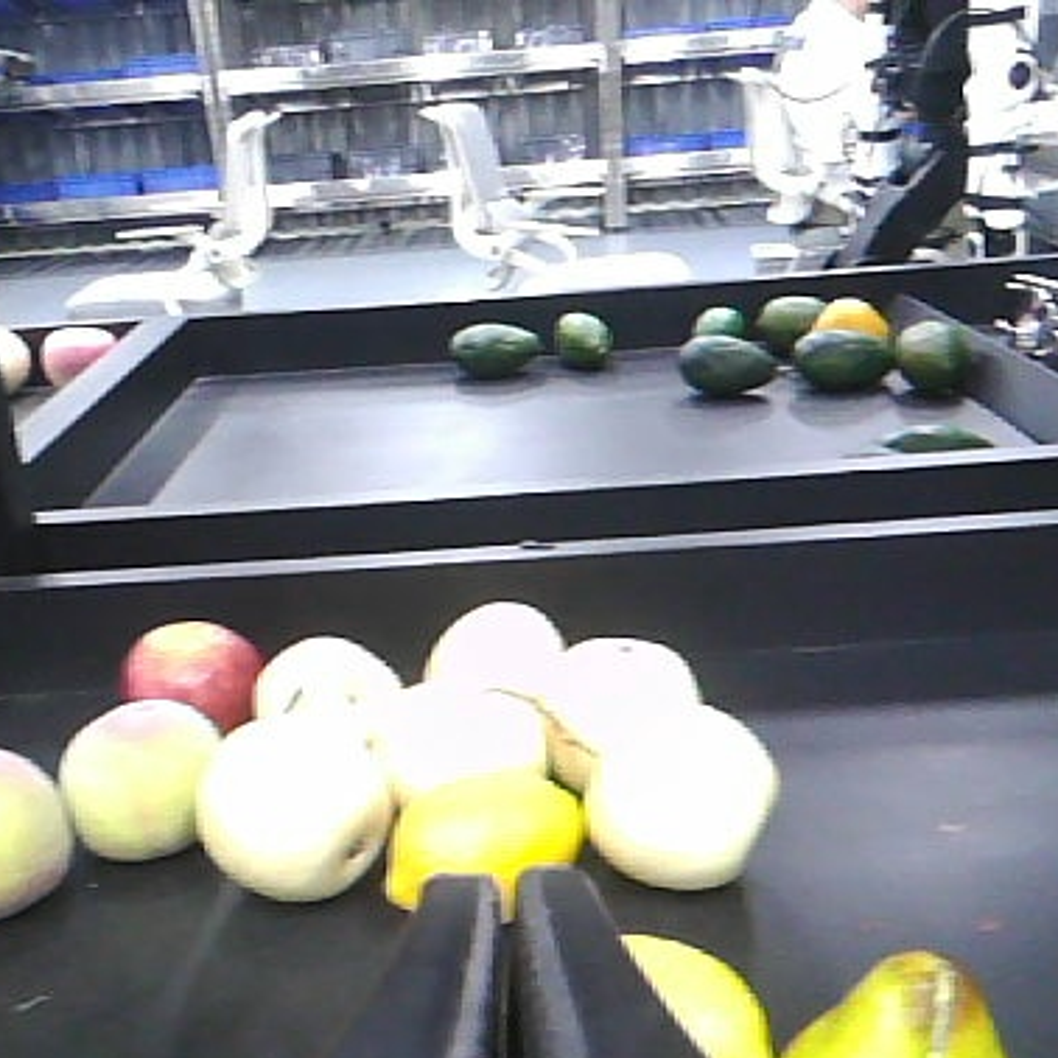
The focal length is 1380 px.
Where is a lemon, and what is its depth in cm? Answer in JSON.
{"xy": [510, 824], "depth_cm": 58.3}
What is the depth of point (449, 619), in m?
0.83
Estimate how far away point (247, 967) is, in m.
0.59
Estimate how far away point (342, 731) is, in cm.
63.3
